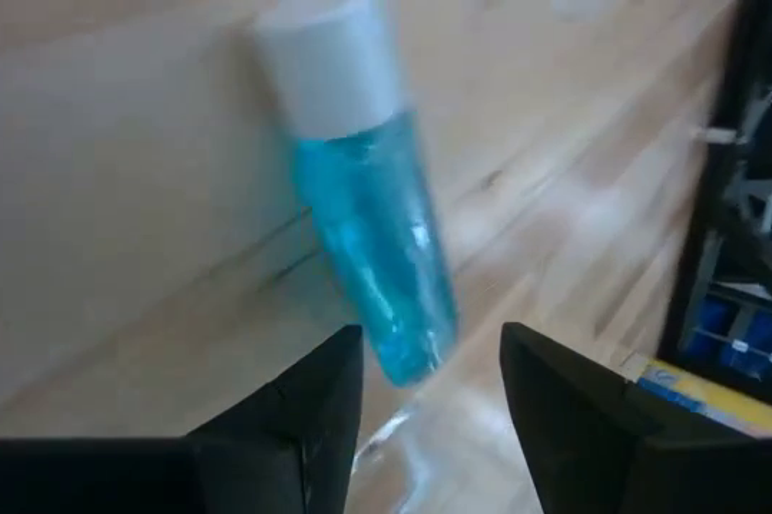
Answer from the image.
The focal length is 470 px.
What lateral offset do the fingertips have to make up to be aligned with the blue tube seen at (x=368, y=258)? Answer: 16 mm to the left
